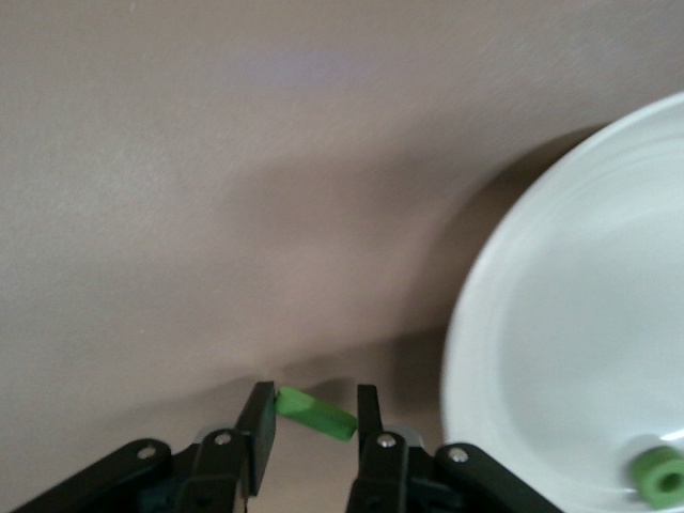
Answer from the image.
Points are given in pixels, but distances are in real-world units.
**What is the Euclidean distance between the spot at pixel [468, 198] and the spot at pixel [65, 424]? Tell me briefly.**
Approximately 0.187 metres.

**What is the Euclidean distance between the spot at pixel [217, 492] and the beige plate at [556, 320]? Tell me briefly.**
Approximately 0.136 metres.

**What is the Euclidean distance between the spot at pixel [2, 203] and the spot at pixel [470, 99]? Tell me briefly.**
Approximately 0.177 metres.

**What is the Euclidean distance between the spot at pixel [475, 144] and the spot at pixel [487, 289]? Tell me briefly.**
Approximately 0.053 metres.

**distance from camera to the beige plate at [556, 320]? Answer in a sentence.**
I'd say 0.162 metres.

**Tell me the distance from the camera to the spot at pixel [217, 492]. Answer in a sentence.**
It's roughly 0.087 metres from the lens.

